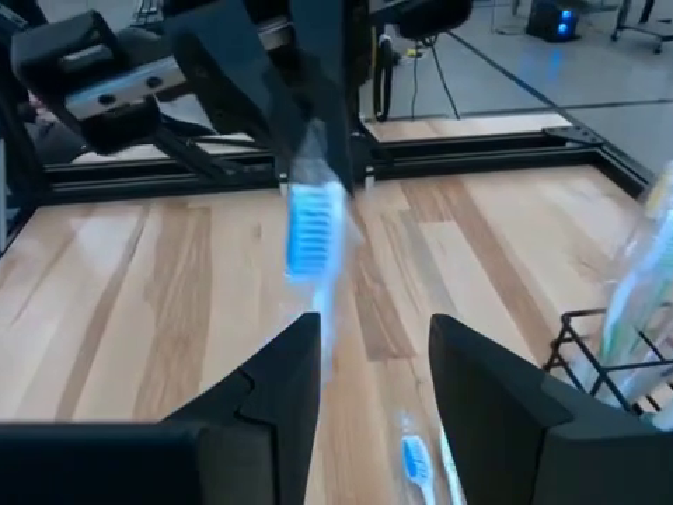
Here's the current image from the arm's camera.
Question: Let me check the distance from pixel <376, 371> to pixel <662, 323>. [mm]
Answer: Around 195 millimeters, point to point.

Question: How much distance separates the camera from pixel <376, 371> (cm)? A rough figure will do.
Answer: I'd say 35 centimeters.

